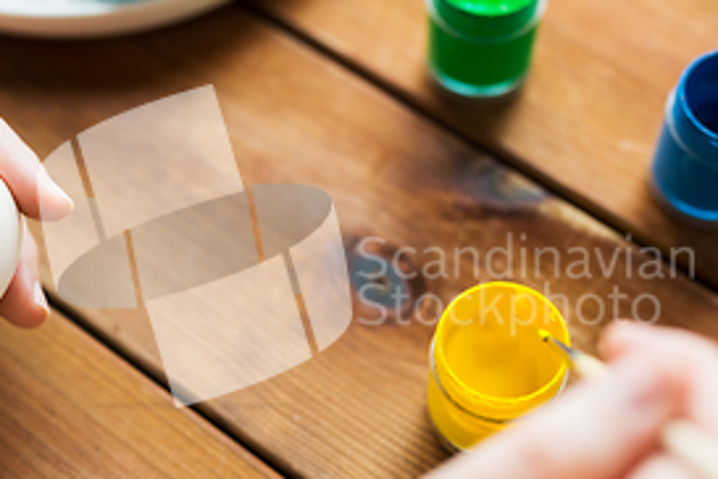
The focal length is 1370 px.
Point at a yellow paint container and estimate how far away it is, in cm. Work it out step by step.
Pixel: (493, 361)
Edges: (445, 443), (532, 290)
Size in pixels = √((532 - 445)² + (443 - 290)²) = 176 px
True size ≈ 4.1 cm
Depth = focal length · true size / size in pixels = 1370 · 4.1 / 176 = 31.9 cm
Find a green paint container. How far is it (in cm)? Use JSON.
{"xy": [485, 14], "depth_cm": 35.3}
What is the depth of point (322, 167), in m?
0.369
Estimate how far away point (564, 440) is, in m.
0.224
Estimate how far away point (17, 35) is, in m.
0.392
